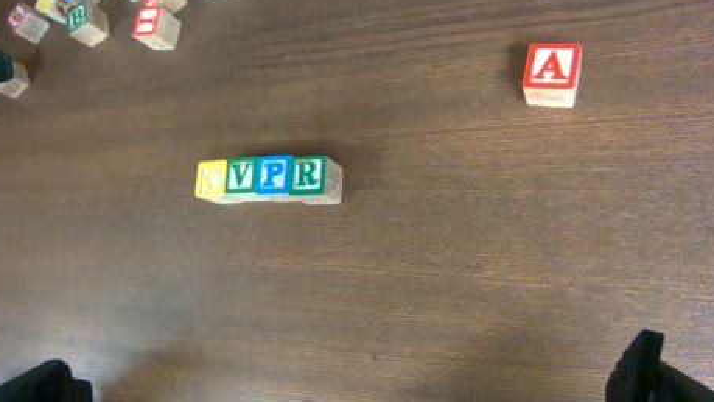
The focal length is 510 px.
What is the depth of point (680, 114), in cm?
30.6
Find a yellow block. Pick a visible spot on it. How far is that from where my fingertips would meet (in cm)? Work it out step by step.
Where the fingertips would meet: pixel (321, 392), depth: about 9.5 cm
Yellow block: pixel (210, 178), depth: about 42.1 cm
Forward = object depth - fingertip depth = 42.1 - 9.5 = 32.6 cm
Right of the fingertips: about -9.3 cm
Down from the fingertips: about -5.9 cm
Straight-line distance = sqrt(forward^2 + right^2 + down^2) = sqrt(32.6^2 + (-9.3)^2 + (-5.9)^2) = 34.4 cm
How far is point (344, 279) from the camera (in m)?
0.383
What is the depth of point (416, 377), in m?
0.345
